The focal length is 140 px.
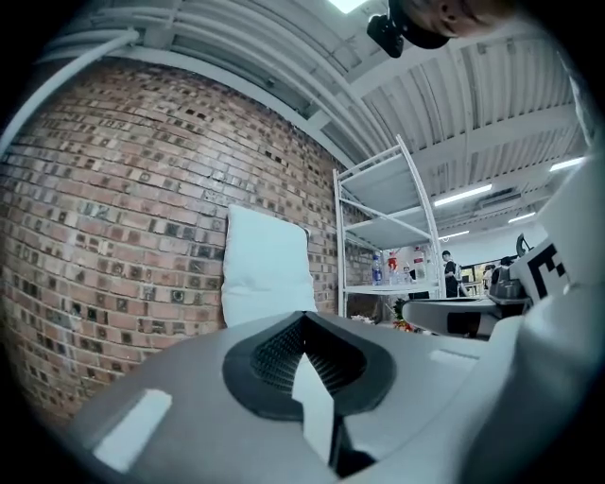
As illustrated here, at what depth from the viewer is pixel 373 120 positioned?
1092mm

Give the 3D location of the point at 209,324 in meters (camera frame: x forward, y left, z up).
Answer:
(0.447, 0.355, -0.321)

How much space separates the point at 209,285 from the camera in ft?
1.59

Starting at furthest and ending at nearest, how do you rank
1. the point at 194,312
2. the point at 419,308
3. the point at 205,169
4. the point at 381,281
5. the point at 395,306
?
the point at 395,306 > the point at 381,281 > the point at 205,169 > the point at 194,312 > the point at 419,308

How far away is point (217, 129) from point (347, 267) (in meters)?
1.28

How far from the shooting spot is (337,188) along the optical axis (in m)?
1.09

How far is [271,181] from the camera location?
79.1 centimetres

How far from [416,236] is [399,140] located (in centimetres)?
80.1

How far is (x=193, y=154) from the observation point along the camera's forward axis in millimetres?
509

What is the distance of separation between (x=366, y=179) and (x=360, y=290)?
2.814ft

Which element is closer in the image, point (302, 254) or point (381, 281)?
point (302, 254)

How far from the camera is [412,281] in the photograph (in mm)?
1155

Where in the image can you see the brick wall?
(114, 208)

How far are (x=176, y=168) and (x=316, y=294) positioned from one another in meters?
0.97

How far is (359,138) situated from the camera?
136.7 cm

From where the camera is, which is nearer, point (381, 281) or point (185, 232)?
point (185, 232)

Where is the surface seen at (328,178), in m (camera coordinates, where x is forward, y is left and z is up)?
(1.214, -0.242, 0.574)

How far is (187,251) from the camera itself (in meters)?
0.46
